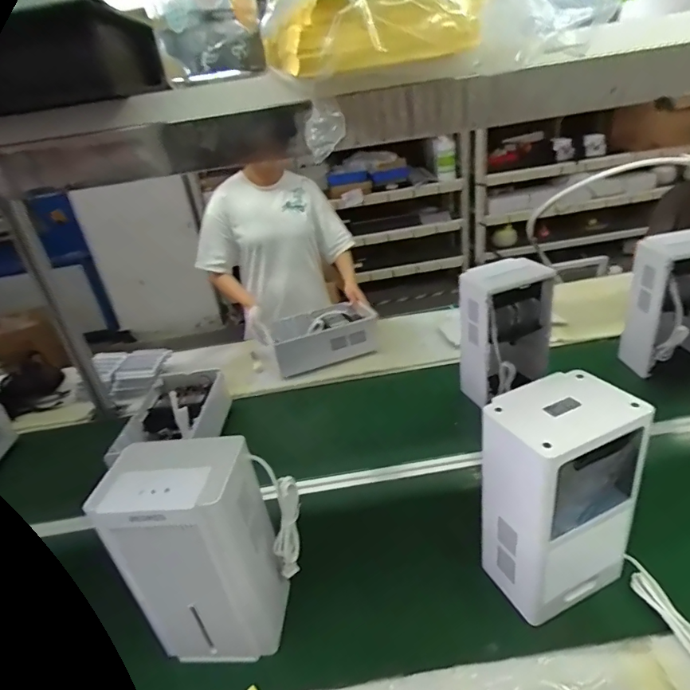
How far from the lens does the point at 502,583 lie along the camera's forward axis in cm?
75.8

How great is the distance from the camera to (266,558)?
751 millimetres

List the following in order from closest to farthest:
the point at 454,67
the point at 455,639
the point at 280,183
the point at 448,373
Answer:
the point at 454,67 → the point at 455,639 → the point at 448,373 → the point at 280,183

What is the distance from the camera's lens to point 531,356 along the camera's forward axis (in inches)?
47.29

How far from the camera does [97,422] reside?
4.800 feet

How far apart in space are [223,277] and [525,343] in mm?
1111

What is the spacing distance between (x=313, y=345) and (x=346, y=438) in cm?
32.6

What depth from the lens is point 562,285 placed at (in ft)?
6.371

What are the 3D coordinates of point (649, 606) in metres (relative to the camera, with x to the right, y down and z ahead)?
(0.493, 0.423, 0.747)

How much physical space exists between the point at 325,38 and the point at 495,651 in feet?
2.705

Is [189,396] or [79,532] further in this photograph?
[189,396]

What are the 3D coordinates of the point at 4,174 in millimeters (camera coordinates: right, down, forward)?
(-280, -140, 379)

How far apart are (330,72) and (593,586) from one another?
856mm

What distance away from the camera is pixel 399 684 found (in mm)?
673

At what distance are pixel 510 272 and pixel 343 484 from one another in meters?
0.648

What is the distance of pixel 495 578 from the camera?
0.769 meters

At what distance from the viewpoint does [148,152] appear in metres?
0.345

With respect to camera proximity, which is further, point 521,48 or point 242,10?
point 242,10

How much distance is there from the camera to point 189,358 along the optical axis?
1.767m

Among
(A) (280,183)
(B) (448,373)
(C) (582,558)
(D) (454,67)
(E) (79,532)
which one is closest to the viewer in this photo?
(D) (454,67)

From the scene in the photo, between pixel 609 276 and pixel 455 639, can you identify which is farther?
pixel 609 276

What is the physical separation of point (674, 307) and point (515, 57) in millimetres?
1091

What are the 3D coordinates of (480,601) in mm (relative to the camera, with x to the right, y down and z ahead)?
(265, 502, 902)
